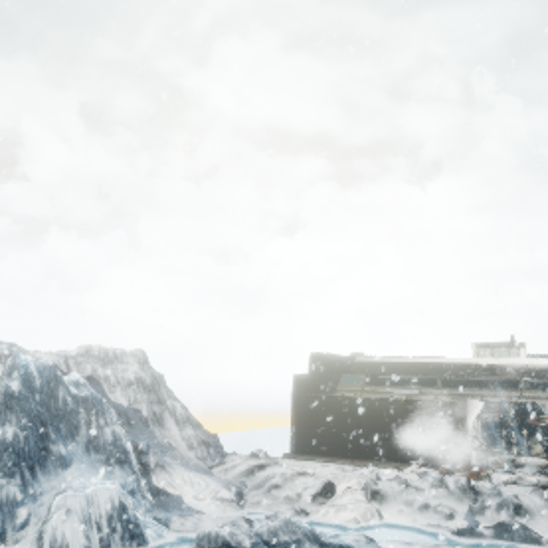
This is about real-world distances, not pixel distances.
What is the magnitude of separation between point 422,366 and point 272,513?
11.7 m

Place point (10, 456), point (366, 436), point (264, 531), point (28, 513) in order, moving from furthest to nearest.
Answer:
point (366, 436), point (10, 456), point (28, 513), point (264, 531)

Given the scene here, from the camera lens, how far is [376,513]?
23.5 meters

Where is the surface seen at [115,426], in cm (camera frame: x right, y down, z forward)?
(-599, 552, 2557)

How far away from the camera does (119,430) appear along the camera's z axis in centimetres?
2541

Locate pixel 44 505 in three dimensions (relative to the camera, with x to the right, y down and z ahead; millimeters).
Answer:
(-6956, 6783, 20949)

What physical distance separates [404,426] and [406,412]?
0.59 metres

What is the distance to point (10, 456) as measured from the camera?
2197 cm

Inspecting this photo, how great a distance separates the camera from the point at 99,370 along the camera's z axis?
1190 inches

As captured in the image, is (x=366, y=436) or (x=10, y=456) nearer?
(x=10, y=456)

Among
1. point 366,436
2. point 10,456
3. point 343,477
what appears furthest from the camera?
point 366,436

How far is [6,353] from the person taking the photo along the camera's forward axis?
27.9 m

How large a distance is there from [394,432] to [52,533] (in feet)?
53.2

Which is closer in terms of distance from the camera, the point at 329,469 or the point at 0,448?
the point at 0,448

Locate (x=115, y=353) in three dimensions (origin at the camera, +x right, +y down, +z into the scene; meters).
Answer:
(-7.42, 3.47, 31.04)

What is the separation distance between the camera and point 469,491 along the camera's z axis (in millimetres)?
24794

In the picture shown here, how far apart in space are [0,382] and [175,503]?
7817 mm

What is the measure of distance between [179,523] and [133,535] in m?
2.58

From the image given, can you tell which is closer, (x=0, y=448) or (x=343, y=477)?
(x=0, y=448)

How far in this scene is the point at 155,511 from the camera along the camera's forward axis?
2330cm

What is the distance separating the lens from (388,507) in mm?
24435

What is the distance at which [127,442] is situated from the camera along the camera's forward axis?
2521 centimetres

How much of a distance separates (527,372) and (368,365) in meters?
7.77
